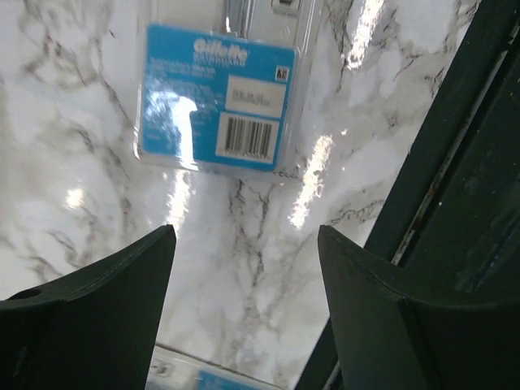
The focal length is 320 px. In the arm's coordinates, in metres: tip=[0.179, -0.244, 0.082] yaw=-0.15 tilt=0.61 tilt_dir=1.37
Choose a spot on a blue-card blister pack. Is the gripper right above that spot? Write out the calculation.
Blue-card blister pack: pixel (224, 65)
Where the gripper would land: (248, 198)
Gap right in the picture ~ -0.012 m
Gap up in the picture ~ 0.082 m
Picture right, in the arm's axes = (cos(yaw), sin(yaw)) = (cos(-0.15), sin(-0.15)) = (0.989, -0.149)
Picture up, in the arm's axes = (-sin(yaw), cos(yaw)) = (0.149, 0.989)
Move = gap right * picture right + gap up * picture up = -0.012 * (0.989, -0.149) + 0.082 * (0.149, 0.989) = (0.000, 0.083) m
New position = tip + move = (0.179, -0.244) + (0.000, 0.083) = (0.179, -0.161) m
Length of the move = sqrt(0.000**2 + 0.083**2) = 0.083 m
Lined up (within 0.02 m)? 0.083 >= 0.02, so no
